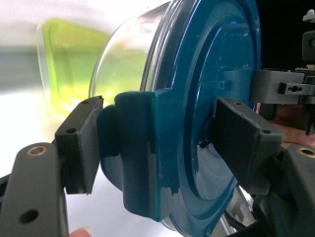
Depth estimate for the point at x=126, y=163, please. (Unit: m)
0.089 m
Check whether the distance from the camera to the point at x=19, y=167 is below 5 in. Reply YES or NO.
YES
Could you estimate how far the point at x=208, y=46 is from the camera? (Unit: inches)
3.9 in
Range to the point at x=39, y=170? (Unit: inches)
2.4 in
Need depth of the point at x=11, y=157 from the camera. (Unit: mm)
182 mm
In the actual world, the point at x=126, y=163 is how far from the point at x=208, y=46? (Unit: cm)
6.4 cm
